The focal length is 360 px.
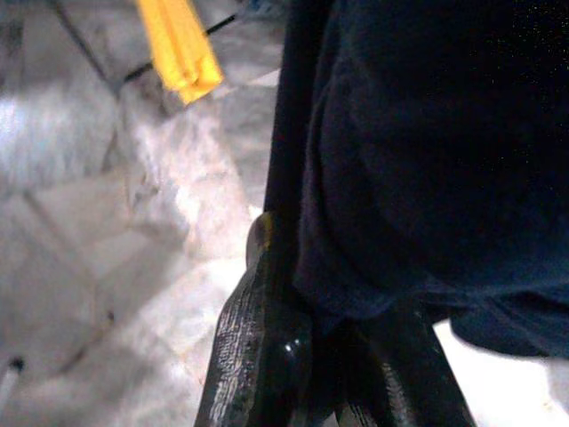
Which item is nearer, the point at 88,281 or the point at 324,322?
the point at 324,322

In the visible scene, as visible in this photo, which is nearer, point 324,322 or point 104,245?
point 324,322

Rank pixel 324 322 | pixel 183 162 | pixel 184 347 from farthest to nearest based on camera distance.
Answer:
pixel 183 162
pixel 184 347
pixel 324 322

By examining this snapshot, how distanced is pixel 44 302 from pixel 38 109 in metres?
0.619

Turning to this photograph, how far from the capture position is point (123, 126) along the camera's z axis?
104.5cm

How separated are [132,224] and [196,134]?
0.307m

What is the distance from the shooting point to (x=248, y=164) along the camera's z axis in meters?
0.963

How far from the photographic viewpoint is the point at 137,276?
83.3 centimetres

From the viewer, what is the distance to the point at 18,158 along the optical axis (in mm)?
1004

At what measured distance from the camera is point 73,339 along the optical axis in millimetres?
790

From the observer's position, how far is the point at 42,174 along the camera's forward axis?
973mm

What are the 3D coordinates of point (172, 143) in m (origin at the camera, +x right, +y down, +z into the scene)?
(-0.322, -0.193, 1.007)

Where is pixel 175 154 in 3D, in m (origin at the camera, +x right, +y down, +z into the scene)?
(-0.306, -0.160, 0.987)

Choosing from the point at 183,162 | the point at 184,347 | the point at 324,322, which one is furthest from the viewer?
the point at 183,162

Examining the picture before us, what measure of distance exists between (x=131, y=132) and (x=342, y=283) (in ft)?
3.617

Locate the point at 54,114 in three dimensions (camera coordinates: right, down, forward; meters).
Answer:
(-0.702, -0.297, 1.085)

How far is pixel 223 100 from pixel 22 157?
1.910ft

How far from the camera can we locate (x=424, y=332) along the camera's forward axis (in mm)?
61

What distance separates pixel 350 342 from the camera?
63 millimetres

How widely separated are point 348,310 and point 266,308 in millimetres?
14

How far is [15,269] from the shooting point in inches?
33.65

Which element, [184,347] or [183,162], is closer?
[184,347]

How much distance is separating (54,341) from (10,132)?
655 mm
